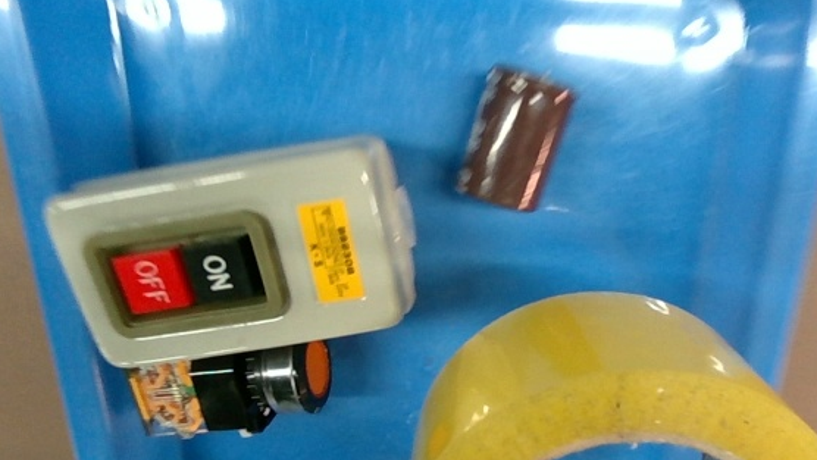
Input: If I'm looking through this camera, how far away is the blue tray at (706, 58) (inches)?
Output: about 7.8 inches
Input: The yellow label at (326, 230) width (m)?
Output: about 0.014 metres
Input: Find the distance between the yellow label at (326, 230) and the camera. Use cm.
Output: about 16.6 centimetres
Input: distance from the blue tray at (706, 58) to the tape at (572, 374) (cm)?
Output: about 14.9 centimetres
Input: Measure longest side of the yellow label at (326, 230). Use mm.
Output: about 30 millimetres
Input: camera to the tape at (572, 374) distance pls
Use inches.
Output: about 4.2 inches
